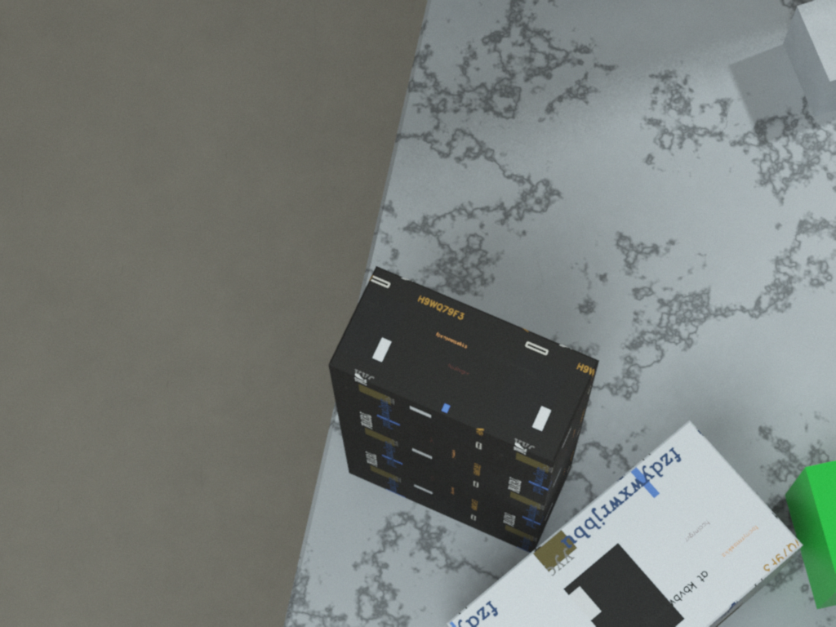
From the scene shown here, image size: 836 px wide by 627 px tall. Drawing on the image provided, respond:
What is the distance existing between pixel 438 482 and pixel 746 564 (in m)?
0.125

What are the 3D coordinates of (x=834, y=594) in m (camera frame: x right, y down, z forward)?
(0.167, 0.113, 0.797)

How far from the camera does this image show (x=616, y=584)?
2.507 feet

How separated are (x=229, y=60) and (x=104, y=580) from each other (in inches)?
17.65

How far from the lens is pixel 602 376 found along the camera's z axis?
2.834ft

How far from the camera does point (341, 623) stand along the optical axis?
2.730ft

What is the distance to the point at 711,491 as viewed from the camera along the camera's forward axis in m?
0.775

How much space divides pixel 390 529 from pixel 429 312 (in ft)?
0.564

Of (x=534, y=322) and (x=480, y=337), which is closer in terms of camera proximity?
(x=480, y=337)

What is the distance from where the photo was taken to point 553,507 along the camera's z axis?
83.7 cm

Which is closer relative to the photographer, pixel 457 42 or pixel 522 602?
pixel 522 602

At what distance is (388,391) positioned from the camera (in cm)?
69.3

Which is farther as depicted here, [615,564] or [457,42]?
[457,42]

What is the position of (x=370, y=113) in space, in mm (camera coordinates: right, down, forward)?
(-40, -166, 1655)

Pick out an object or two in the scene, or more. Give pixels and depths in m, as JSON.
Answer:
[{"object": "box", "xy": [458, 407], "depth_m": 0.689}]

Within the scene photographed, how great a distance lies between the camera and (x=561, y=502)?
84.7 cm

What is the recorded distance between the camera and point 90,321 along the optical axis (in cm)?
160.2
